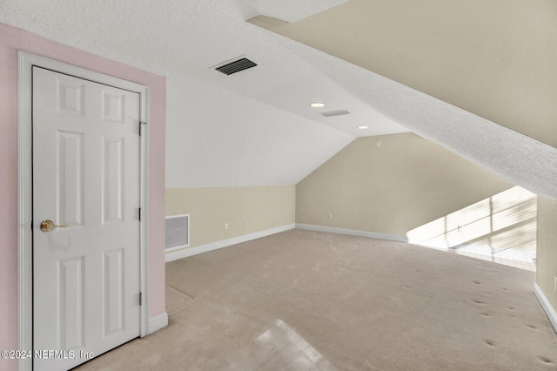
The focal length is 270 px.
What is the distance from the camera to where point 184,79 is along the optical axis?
2.79 meters

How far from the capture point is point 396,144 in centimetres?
601

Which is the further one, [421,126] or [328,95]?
[328,95]

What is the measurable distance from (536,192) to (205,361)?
341 centimetres

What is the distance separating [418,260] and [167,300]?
13.0ft

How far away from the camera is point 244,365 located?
6.36 ft

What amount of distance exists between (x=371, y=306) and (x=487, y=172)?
13.1ft

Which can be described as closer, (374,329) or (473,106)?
(473,106)

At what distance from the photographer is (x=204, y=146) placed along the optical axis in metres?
3.96

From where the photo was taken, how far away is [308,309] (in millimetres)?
2809

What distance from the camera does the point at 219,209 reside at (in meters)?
5.33

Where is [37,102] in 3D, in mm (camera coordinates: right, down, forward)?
(-1544, -533, 1702)

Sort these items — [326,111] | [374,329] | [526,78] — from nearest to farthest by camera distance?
[526,78]
[374,329]
[326,111]

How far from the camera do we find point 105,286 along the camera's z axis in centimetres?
204

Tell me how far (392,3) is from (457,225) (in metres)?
5.32

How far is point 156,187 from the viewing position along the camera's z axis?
2369 millimetres

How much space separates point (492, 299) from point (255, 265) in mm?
3090

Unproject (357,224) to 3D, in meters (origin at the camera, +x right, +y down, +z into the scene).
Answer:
(1.94, 0.95, 6.52)

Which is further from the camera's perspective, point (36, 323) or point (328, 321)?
point (328, 321)

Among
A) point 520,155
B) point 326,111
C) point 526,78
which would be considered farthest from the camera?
point 326,111

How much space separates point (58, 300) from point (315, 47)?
2373 millimetres

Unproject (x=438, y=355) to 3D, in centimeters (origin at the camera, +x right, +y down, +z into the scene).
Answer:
(125, 134, 208)

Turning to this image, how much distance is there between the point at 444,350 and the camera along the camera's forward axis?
2.15m
